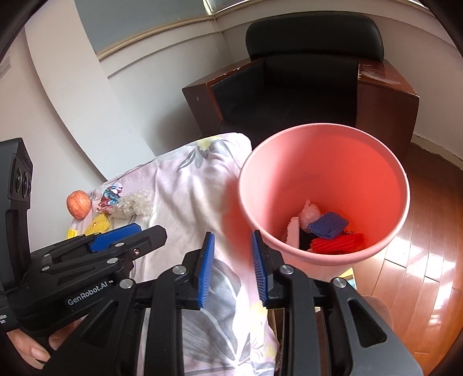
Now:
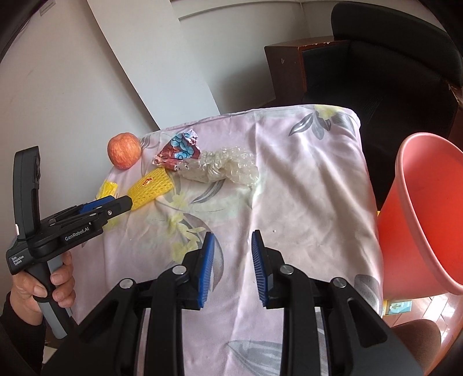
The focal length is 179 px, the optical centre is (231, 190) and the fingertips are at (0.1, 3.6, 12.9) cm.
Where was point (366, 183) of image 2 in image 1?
[222, 192]
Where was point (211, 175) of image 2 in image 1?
[126, 213]
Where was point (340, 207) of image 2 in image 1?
[198, 215]
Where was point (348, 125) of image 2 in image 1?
[220, 149]
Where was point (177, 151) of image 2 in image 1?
[109, 200]
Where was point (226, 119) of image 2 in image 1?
[140, 168]
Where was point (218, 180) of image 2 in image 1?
[133, 215]
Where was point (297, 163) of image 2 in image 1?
[175, 192]
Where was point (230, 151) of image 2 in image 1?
[133, 194]
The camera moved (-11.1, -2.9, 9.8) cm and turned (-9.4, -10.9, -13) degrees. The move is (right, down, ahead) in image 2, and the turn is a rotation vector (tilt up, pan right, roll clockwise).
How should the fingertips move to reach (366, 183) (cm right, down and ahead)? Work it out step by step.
Same point in image 1: (222, 192)
Lens distortion: too large to triangulate
Depth by eye ≈ 15.8 cm
Right of the camera ≈ 15.1 cm
Down from the camera ≈ -0.9 cm
From the fingertips = (right, down, depth) − fingertips = (15.1, -0.9, 15.8) − (0.1, 3.6, 12.9) = (15.0, -4.5, 2.9) cm
If I closed now, would that point be between the fingertips? no
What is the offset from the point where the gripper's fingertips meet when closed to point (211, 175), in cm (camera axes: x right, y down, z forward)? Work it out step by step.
Same point in image 1: (126, 213)
Lens distortion: too large to triangulate
Depth by eye ≈ 21.9 cm
Right of the camera = (x − centre x) × depth ÷ focal length = (211 − 231) × 21.9 ÷ 179 = -2.4 cm
Down from the camera = (y − centre y) × depth ÷ focal length = (175 − 190) × 21.9 ÷ 179 = -1.8 cm
From the fingertips = (right, down, depth) − fingertips = (-2.4, -1.8, 21.9) − (0.1, 3.6, 12.9) = (-2.5, -5.4, 9.0) cm
If I closed now, would that point be between the fingertips? no
